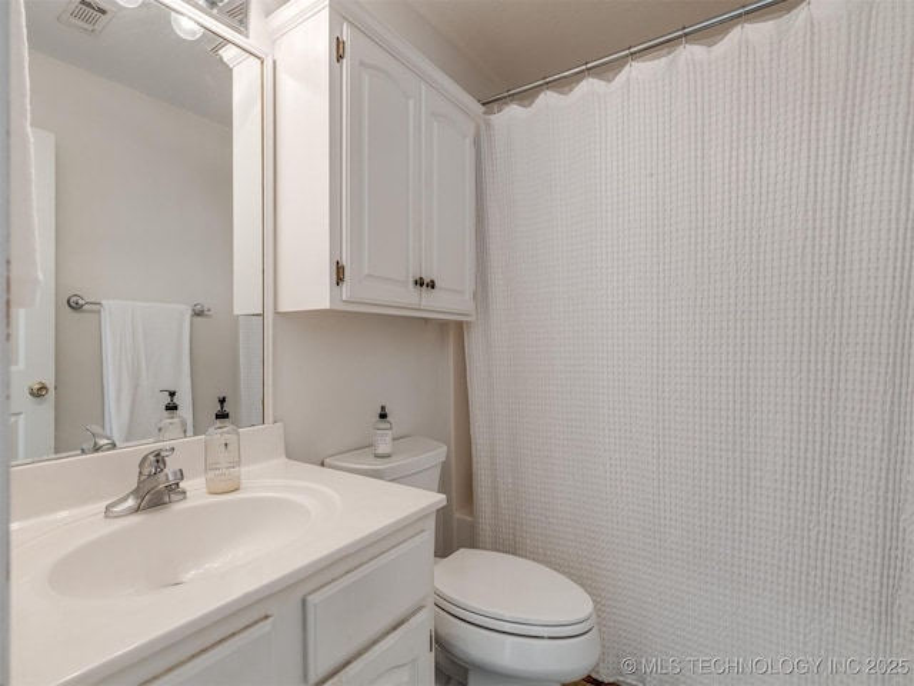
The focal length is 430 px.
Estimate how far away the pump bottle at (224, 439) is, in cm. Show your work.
Endpoints: (223, 395), (222, 494)
Actual span ≈ 22.1 cm
Span in pixels = √((223 - 222)² + (494 - 395)²) = 99 px
Distance from the camera = focal length × actual span / span in pixels = 430 × 22.1 / 99 = 96.0 cm
